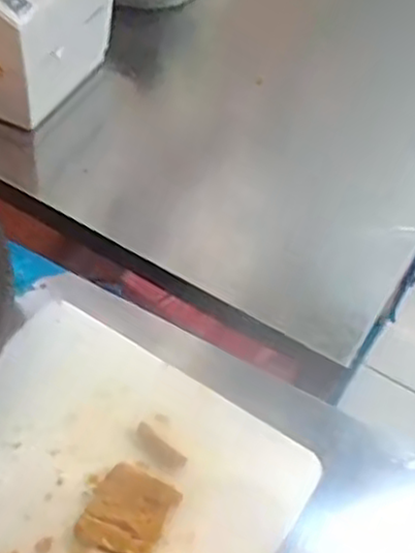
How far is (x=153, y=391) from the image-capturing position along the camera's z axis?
2.089 feet

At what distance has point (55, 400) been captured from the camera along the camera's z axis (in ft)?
2.053

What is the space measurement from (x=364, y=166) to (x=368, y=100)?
22.5 cm

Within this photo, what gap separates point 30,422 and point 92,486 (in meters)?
0.081

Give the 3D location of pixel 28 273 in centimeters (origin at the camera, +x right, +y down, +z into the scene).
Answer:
(-17.7, -0.3, 71.4)

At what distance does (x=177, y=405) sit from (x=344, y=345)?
1196 millimetres

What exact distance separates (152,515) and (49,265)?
281 mm

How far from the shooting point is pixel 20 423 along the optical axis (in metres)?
0.612

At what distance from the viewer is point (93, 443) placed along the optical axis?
0.610 meters

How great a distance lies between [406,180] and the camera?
1.924 meters

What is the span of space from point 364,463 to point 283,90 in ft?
3.692

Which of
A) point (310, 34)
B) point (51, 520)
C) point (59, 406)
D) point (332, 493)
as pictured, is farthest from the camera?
point (310, 34)

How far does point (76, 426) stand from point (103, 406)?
29 millimetres

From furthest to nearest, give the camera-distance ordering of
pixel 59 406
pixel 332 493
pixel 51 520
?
pixel 332 493, pixel 59 406, pixel 51 520

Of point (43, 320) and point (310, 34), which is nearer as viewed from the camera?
point (43, 320)

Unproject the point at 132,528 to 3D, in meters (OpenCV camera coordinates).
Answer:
(-0.057, 0.193, 0.542)

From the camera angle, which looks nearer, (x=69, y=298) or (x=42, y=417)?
(x=42, y=417)

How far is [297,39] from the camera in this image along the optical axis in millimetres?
1557

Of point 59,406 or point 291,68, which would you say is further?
point 291,68

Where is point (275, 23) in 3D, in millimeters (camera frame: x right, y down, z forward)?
(127, -484, 1481)

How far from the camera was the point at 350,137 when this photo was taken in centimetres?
183.2

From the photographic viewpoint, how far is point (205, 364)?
0.695 metres

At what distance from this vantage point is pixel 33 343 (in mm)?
656
